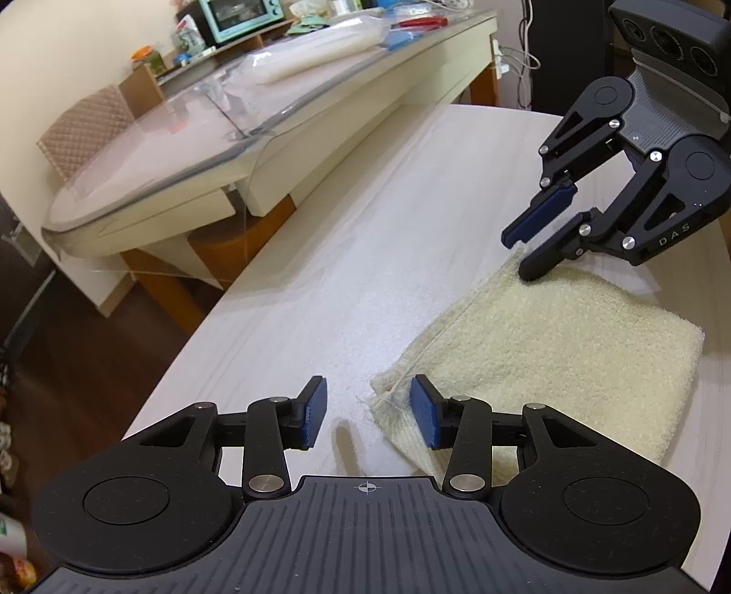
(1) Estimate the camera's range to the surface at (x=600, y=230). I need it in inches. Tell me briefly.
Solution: 5.5 in or so.
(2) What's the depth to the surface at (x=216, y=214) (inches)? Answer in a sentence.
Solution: I'd say 9.6 in.
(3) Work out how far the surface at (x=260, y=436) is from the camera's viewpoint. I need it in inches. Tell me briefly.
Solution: Close to 3.4 in.
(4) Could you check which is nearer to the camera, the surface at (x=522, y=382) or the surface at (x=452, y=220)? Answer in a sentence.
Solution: The surface at (x=522, y=382) sits closer.
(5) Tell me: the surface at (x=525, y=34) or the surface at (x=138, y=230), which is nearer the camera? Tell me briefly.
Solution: The surface at (x=138, y=230), by the look of it.
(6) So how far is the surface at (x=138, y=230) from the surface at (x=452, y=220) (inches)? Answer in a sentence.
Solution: They're about 10.4 in apart.
